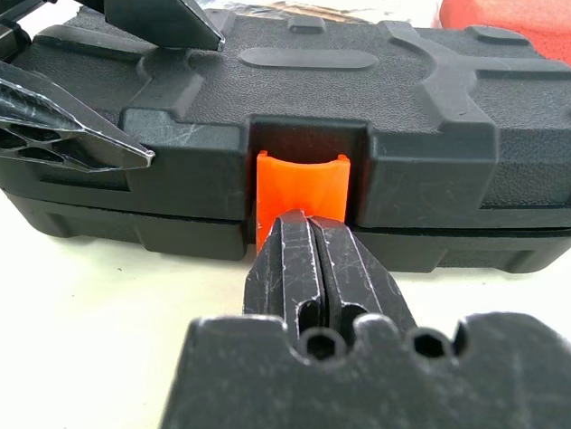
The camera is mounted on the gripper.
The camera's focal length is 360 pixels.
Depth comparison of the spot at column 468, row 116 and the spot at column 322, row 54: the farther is the spot at column 322, row 54.
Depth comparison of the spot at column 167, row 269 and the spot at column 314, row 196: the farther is the spot at column 167, row 269.
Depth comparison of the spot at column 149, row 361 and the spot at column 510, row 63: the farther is the spot at column 510, row 63.
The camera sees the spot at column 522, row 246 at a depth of 124 mm.
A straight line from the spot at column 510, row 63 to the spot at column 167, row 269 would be 158 mm long.
